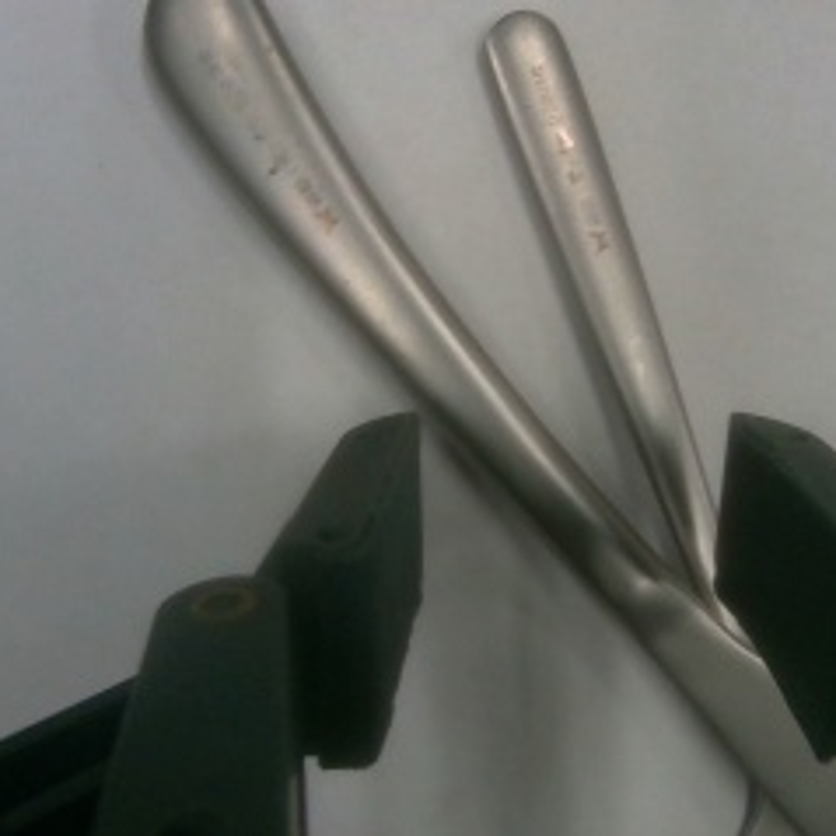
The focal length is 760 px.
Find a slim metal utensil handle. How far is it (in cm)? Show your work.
Position in the image: (536, 82)
Edges: (593, 326), (652, 305)
Size in the image = √((652 − 593)² + (326 − 305)²) = 63 px
True size ≈ 1.0 cm
Depth = focal length × true size ÷ size in the image = 760 × 1.0 ÷ 63 = 12.1 cm
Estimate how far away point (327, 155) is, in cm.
10.9
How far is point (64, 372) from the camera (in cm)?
10.5
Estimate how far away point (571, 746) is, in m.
0.121
